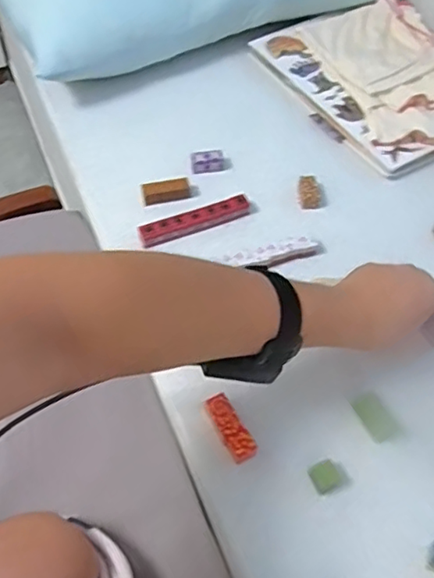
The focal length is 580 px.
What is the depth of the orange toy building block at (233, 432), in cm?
54.0
